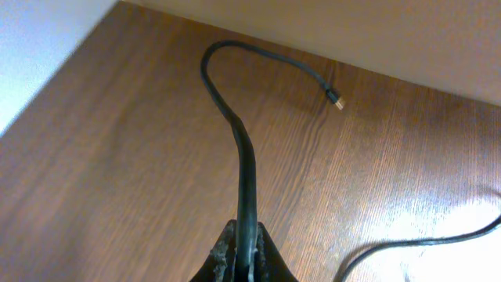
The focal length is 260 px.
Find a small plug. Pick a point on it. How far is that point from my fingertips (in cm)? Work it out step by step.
Where the fingertips would meet: pixel (247, 234), depth ~ 9.5 cm
Small plug: pixel (333, 94), depth ~ 36.5 cm
Forward = object depth - fingertip depth = 36.5 - 9.5 = 27.0 cm
Right of the fingertips ~ 12.2 cm
Down from the fingertips ~ -10.1 cm
Distance = sqrt(forward**2 + right**2 + down**2) = sqrt(27.0**2 + 12.2**2 + (-10.1)**2) = 31.3 cm
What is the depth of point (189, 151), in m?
0.34
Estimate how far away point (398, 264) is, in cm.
27.6
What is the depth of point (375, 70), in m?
0.38
